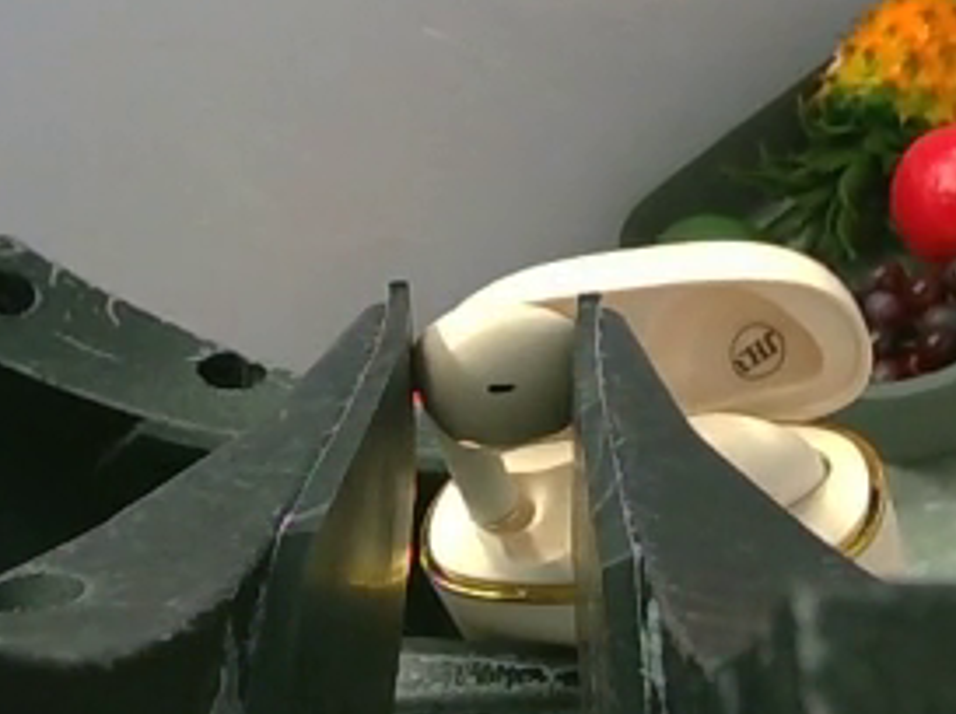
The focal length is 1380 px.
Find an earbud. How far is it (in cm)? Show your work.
Position in the image: (492, 362)
Edge pixels: (493, 306), (493, 530)
Span in pixels = 530 - 306 = 224 px
Physical span ≈ 2.7 cm
Depth = focal length · physical span / span in pixels = 1380 · 2.7 / 224 = 16.6 cm
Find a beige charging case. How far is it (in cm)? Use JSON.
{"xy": [747, 327], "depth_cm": 16.0}
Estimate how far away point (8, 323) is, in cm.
18.7
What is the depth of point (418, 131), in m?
0.789
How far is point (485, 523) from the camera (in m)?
0.162
